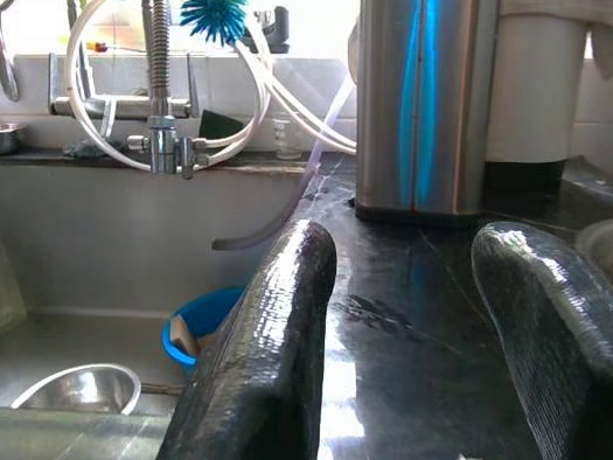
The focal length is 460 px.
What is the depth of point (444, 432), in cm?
17.7
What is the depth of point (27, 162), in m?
0.60
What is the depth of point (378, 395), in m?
0.20
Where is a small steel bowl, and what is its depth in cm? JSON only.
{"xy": [81, 387], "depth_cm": 53.3}
